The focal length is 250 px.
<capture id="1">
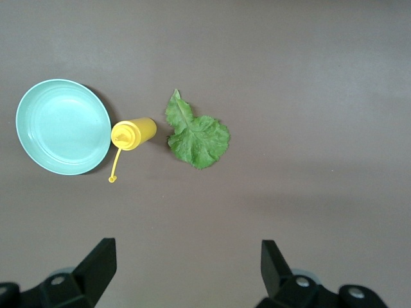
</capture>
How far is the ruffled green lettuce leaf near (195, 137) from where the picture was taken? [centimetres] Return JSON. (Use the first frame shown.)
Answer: {"answer_cm": 52.4}
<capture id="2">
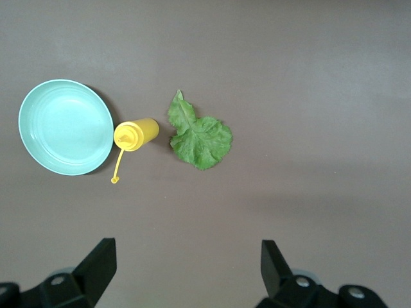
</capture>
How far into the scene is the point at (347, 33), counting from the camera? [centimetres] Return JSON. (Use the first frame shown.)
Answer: {"answer_cm": 48.3}
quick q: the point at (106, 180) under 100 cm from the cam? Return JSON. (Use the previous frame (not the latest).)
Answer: {"answer": true}
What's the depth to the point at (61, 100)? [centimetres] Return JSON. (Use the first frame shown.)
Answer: {"answer_cm": 51.5}
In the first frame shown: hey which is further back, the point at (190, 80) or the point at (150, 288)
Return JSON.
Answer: {"answer": "point at (150, 288)"}
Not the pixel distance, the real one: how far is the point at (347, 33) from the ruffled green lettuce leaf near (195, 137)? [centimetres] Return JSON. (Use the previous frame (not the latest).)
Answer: {"answer_cm": 36.3}
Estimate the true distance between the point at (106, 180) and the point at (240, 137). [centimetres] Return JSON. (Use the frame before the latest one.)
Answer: {"answer_cm": 31.3}
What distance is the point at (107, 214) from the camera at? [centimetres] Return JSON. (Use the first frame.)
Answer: {"answer_cm": 57.6}
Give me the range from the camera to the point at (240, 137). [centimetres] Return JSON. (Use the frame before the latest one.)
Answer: {"answer_cm": 53.1}
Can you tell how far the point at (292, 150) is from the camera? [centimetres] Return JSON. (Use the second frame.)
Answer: {"answer_cm": 53.1}
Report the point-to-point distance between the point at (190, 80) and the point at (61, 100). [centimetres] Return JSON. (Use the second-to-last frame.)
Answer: {"answer_cm": 27.4}
